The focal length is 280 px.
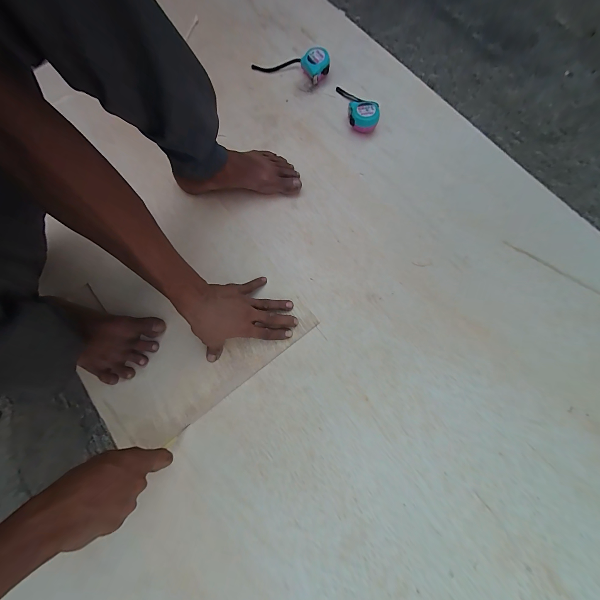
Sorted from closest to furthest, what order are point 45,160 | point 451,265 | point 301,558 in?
point 45,160 < point 301,558 < point 451,265

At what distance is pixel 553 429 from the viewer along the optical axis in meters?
0.43

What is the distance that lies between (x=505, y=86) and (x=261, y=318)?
0.78 metres

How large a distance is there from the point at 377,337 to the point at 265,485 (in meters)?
0.29

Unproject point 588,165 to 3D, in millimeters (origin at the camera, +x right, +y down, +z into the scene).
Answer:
(615, -287, 588)

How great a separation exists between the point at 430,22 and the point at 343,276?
69.8 centimetres

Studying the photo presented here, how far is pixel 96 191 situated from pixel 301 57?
1.907 ft

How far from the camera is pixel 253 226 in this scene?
1.716ft

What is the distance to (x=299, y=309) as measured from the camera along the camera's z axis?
486mm

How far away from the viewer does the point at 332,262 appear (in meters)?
0.52

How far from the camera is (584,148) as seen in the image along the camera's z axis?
60.0cm

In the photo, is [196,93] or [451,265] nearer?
[196,93]

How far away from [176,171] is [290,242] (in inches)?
9.43

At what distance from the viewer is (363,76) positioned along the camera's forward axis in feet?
2.02

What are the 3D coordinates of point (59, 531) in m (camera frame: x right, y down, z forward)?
(-0.235, 0.226, 0.269)

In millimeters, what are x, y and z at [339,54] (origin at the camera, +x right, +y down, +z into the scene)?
(84, -528, 594)

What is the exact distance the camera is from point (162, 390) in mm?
456

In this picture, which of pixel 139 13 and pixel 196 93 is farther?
pixel 196 93

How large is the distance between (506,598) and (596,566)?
0.14m

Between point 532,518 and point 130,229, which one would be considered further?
point 532,518

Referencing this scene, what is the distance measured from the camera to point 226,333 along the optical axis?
1.313 feet

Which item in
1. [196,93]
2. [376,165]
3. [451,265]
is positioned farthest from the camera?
[376,165]

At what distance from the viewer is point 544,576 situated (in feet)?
1.26
